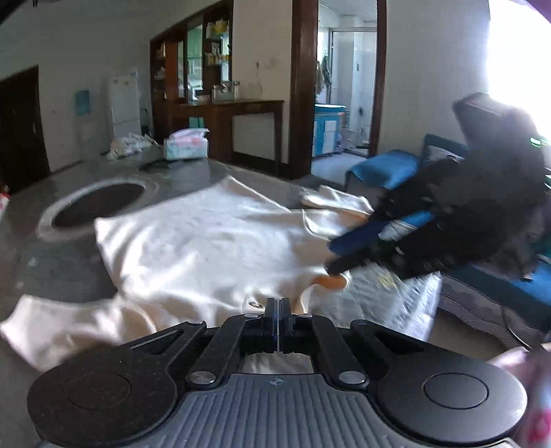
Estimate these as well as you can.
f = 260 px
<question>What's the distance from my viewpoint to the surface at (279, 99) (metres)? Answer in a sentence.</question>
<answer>The estimated depth of the surface at (279, 99) from the camera is 2.122 metres.</answer>
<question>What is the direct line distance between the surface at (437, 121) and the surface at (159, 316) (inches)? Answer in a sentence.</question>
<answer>A string stretched from the surface at (437, 121) to the surface at (159, 316) would measure 71.9 inches.</answer>
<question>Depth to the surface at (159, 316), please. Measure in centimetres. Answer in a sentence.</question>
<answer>The surface at (159, 316) appears at a camera distance of 21.5 centimetres.</answer>
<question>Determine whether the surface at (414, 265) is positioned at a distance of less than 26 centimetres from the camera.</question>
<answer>yep</answer>
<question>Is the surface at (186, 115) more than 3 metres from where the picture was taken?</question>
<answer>nope</answer>
